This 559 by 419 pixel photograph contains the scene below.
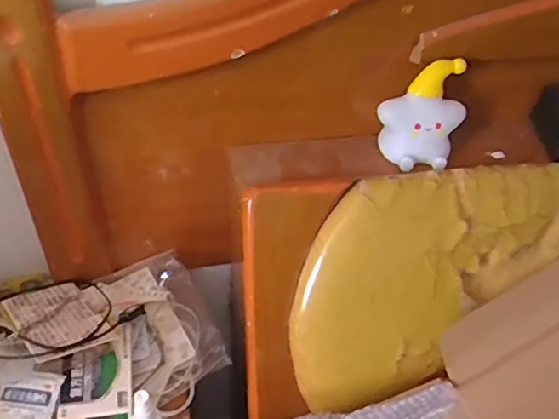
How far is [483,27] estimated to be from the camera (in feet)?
2.958

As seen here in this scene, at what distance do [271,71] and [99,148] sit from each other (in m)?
0.284

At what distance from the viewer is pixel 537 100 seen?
2.538 feet

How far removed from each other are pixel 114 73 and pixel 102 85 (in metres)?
0.020

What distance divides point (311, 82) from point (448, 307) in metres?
0.346

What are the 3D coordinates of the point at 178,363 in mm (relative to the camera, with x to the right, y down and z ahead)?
(-128, 194, 705)

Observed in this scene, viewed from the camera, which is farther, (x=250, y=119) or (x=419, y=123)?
(x=250, y=119)

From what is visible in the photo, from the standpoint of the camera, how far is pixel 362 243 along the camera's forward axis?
0.655 m

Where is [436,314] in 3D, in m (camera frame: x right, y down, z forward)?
(0.200, 0.134, 0.701)

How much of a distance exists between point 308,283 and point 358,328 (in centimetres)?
8.9

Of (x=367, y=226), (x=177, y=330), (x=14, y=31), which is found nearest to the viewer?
(x=14, y=31)

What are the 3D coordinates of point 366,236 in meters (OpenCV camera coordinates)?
(0.102, 0.032, 0.653)

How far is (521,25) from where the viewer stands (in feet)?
2.706

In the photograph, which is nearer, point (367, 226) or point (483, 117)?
point (367, 226)

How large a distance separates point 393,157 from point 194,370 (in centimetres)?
38.1

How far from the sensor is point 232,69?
73.6cm

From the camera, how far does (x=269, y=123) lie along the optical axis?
0.794 metres

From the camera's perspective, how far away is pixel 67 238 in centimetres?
76.1

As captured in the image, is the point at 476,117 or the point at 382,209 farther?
the point at 476,117

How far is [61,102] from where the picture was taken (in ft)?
2.052

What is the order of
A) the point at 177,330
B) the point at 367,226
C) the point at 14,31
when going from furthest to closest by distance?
the point at 177,330 > the point at 367,226 > the point at 14,31

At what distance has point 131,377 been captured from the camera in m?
0.659

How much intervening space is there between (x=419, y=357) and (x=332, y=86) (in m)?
0.373
